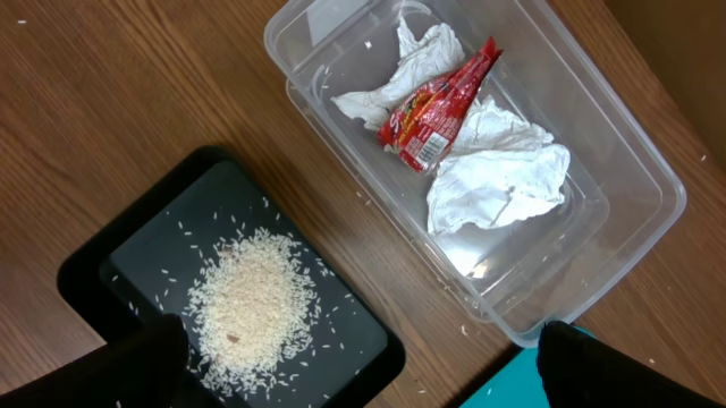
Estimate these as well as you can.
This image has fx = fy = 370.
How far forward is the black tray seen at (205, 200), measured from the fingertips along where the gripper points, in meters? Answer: That'd be 0.245 m.
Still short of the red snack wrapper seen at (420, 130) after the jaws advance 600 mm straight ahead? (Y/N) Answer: N.
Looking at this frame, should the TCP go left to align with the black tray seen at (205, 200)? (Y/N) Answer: Y.
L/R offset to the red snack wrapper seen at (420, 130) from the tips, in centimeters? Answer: Roughly 5.2 cm to the right.
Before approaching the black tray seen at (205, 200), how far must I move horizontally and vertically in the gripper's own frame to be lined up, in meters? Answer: It's 0.151 m to the left and 0.077 m down in the gripper's frame.
